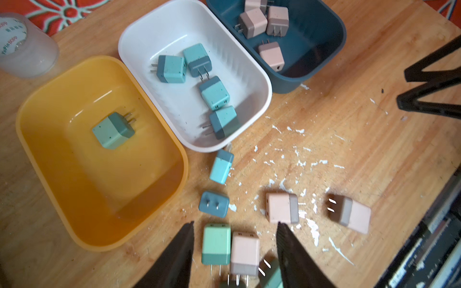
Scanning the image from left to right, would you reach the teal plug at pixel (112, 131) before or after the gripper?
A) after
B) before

B

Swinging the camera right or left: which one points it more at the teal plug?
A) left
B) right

A

